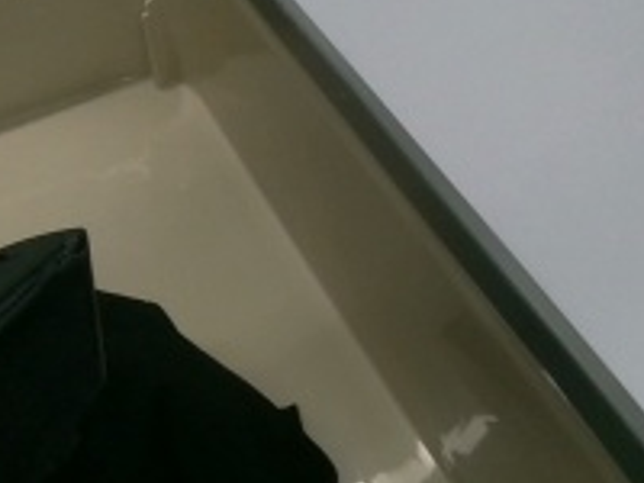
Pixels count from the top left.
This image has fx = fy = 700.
Point (497, 149) appears at a camera distance of 0.270 meters.
Looking through the camera, point (330, 214) is about 0.201 meters away.
The depth of point (381, 11) is 0.318 meters.
From the viewpoint of this photo, point (629, 220) is 0.250 meters away.
